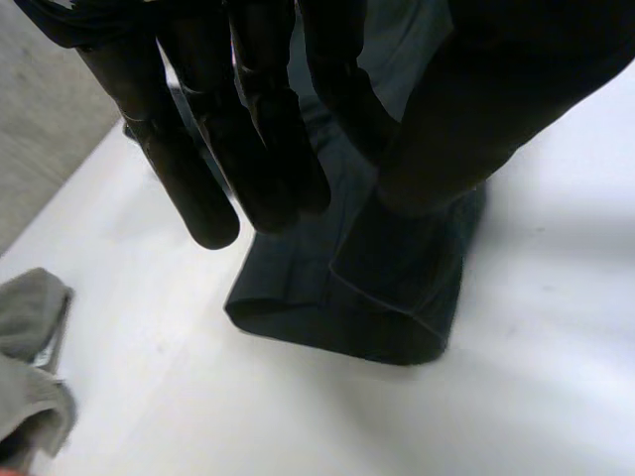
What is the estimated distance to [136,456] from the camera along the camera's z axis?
27.6cm

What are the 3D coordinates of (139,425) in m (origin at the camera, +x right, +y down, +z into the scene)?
(-0.134, 0.139, 0.289)

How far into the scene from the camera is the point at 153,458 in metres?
0.268

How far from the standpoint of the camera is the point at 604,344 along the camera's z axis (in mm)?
188

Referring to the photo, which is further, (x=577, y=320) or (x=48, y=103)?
(x=48, y=103)

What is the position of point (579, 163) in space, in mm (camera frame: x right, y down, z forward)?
(167, -50, 247)

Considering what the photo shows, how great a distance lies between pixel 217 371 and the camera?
11.20 inches

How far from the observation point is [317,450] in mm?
223

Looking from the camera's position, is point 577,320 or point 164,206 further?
point 164,206

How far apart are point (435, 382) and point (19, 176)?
744 mm

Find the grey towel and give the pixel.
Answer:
(29, 368)

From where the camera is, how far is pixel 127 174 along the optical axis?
1.865 ft

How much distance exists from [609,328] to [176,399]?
278 millimetres

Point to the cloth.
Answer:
(377, 288)

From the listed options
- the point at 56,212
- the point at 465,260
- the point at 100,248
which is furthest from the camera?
the point at 56,212

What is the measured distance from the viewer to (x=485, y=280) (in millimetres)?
230

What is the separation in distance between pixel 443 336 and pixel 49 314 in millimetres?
387

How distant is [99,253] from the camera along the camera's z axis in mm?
469

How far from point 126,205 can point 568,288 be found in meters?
0.493
